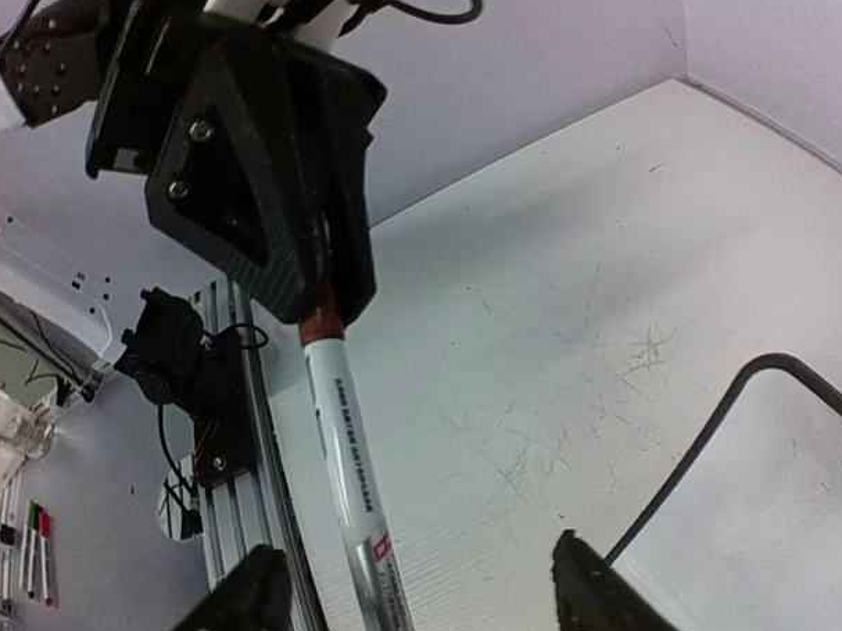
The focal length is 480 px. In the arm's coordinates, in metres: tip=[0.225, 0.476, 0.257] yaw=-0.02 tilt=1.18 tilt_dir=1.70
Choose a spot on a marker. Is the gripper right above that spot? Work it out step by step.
Marker: pixel (347, 438)
Going straight down, the gripper lands at: (542, 622)
Error right in the picture ≈ -0.011 m
Error up in the picture ≈ 0.025 m
Picture right, in the arm's axes = (cos(yaw), sin(yaw)) = (cos(-0.02), sin(-0.02)) = (1.000, -0.020)
Picture up, in the arm's axes = (-sin(yaw), cos(yaw)) = (0.020, 1.000)
Move = error right × picture right + error up × picture up = -0.011 × (1.000, -0.020) + 0.025 × (0.020, 1.000) = (-0.010, 0.025) m
New position = tip + move = (0.225, 0.476) + (-0.010, 0.025) = (0.215, 0.501) m
Distance to move = √((-0.010)² + 0.025²) = 0.027 m
Lined up (within 0.02 m)? 0.027 ≥ 0.02, so no
